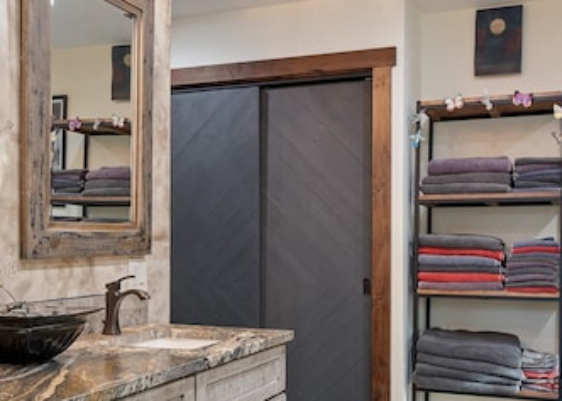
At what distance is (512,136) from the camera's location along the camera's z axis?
3856 mm

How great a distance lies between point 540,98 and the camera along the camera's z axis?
3.52 metres

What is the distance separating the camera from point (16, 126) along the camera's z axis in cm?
220

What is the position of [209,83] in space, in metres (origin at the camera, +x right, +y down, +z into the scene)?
(-0.40, -0.64, 4.08)

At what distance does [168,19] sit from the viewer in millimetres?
3041

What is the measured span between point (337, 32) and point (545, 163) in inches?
48.4

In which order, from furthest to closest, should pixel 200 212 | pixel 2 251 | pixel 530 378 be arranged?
pixel 200 212, pixel 530 378, pixel 2 251

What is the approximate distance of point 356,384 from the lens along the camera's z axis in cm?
372

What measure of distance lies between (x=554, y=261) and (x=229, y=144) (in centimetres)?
179

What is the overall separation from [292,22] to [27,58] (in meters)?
1.95

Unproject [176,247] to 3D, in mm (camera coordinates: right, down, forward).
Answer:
(-597, 274, 4140)

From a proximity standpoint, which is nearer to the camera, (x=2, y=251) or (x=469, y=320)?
(x=2, y=251)

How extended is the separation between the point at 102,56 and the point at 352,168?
1.61 metres

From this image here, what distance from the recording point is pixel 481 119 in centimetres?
391

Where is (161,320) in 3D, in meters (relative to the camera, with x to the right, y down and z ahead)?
(-0.49, 0.49, 2.93)

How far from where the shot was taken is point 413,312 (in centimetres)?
374

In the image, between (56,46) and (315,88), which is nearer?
(56,46)

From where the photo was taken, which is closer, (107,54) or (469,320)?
(107,54)

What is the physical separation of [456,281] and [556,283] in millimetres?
455

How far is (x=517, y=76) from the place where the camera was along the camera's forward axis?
3.89 metres

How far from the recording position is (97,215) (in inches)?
101

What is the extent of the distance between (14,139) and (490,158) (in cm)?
234

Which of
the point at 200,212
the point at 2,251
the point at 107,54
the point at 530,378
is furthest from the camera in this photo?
the point at 200,212
